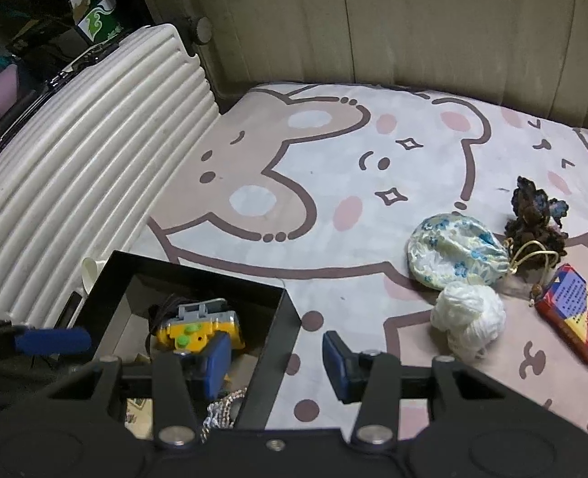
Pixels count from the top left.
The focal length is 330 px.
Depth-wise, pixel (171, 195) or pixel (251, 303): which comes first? pixel (251, 303)
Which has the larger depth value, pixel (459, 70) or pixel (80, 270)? pixel (459, 70)
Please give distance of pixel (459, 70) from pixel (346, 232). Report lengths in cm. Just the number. 34.7
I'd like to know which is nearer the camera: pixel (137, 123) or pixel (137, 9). pixel (137, 123)
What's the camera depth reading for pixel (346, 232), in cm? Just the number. 35.2
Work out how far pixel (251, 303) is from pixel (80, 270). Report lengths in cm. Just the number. 23.0
